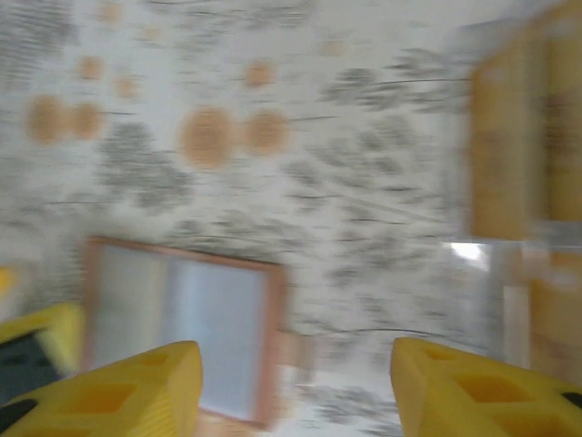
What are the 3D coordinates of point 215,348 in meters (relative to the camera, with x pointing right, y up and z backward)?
(-0.050, -0.087, -0.242)

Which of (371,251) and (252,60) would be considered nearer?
(371,251)

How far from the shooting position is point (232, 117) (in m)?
0.237

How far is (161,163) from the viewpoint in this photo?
254 mm

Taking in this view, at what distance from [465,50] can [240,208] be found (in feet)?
0.516

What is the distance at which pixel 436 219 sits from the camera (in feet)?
0.654

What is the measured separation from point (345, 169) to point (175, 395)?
6.48 inches

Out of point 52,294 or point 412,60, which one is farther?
point 52,294

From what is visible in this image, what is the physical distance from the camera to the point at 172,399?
0.236ft

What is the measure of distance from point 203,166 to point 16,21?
0.700ft

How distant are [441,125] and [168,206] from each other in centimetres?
18.2

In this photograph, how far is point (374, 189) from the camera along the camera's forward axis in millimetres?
209

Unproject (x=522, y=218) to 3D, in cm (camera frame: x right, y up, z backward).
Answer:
(9.3, 0.0, -14.4)

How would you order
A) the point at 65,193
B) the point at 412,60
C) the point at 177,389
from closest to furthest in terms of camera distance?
the point at 177,389, the point at 412,60, the point at 65,193

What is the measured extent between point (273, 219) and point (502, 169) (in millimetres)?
128

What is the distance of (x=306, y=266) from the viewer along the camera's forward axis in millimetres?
222

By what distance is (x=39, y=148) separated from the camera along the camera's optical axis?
28.9cm

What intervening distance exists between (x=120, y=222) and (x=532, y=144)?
0.254m

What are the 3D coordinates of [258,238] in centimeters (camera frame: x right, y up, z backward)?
(-2.1, -1.2, -23.2)

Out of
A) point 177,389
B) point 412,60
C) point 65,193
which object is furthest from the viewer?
point 65,193

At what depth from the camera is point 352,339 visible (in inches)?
8.44

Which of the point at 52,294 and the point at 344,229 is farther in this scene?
the point at 52,294

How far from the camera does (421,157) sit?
0.201 m
